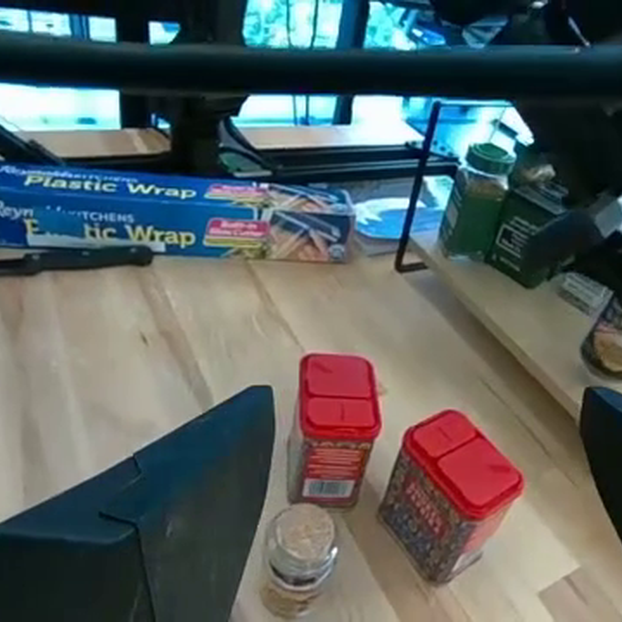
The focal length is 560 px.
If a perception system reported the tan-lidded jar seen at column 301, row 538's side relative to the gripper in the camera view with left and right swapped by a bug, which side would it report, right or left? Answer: Right
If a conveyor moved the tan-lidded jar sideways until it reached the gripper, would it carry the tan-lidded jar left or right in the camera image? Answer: Right
